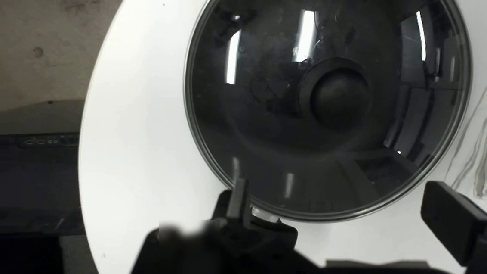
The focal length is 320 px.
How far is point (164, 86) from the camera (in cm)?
38.2
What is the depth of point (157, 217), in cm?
43.1
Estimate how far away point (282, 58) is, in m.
0.364
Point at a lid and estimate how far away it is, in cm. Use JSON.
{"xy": [303, 132], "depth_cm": 38.1}
